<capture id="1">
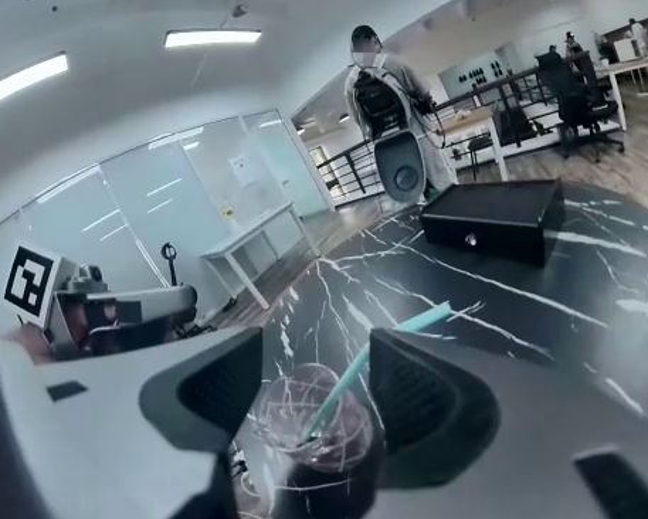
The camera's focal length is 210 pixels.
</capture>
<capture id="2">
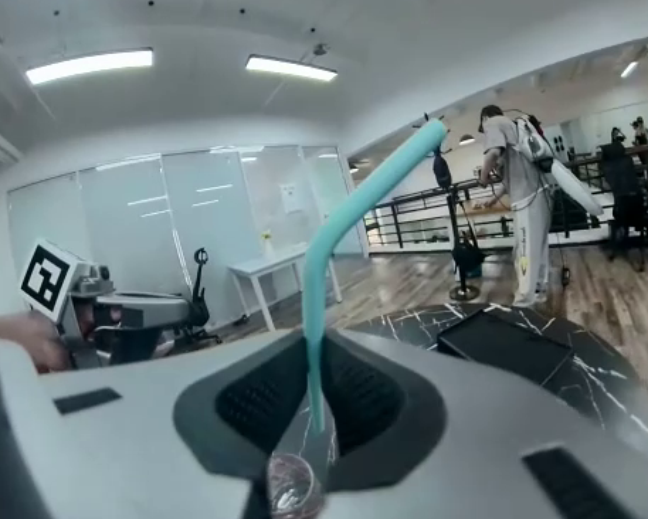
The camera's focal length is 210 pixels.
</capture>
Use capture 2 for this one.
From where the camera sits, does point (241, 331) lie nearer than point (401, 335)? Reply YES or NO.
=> NO
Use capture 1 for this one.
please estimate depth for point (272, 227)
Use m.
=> 3.34 metres or so.
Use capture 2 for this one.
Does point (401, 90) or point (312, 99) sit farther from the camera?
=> The farther one is point (312, 99).
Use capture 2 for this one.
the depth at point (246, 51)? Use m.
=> Around 1.99 metres.
